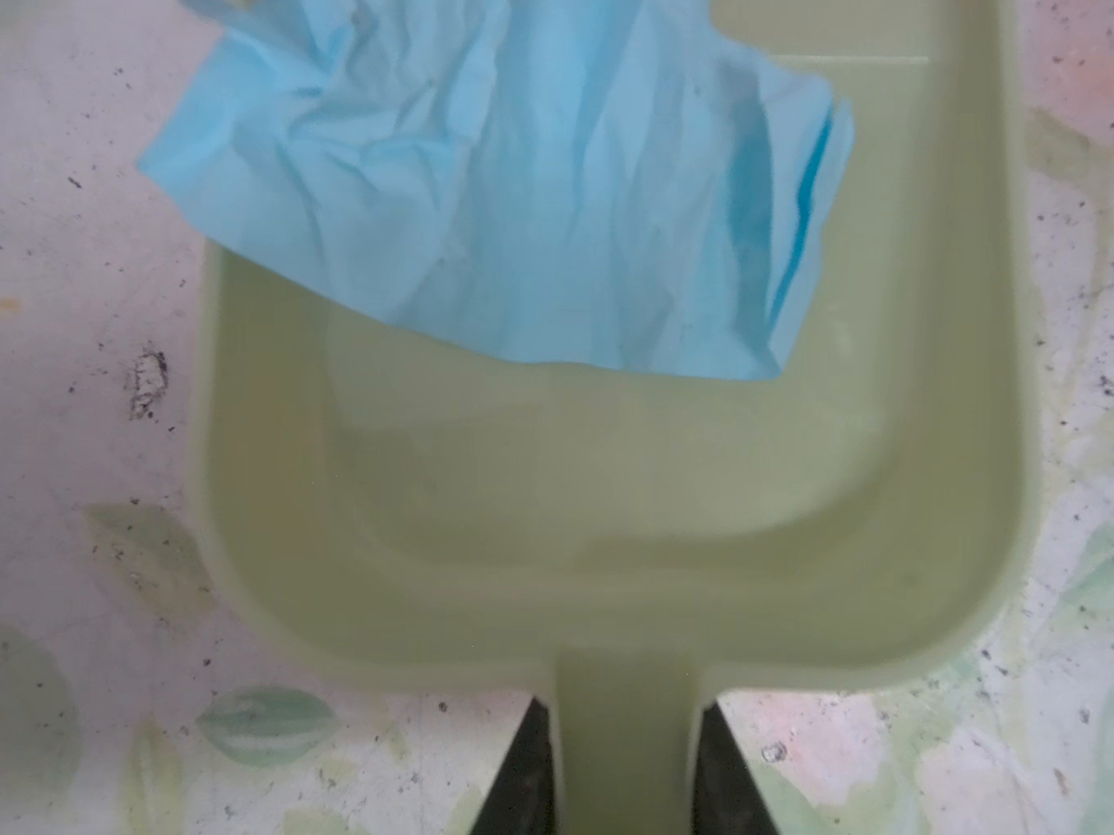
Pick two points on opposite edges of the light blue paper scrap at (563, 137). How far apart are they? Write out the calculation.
Real size ≈ 9.0 cm
Edges: (215, 48), (830, 206)
Apparent size = √((830 - 215)² + (206 - 48)²) = 635 px
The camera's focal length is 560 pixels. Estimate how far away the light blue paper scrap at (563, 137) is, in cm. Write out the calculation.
Depth = focal length · real size / apparent size = 560 · 9.0 / 635 = 7.9 cm
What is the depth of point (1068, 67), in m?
0.155
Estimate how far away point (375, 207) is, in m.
0.080
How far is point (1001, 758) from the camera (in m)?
0.143
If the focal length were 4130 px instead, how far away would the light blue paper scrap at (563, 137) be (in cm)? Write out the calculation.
Depth = focal length · real size / apparent size = 4130 · 9.0 / 635 = 58.5 cm
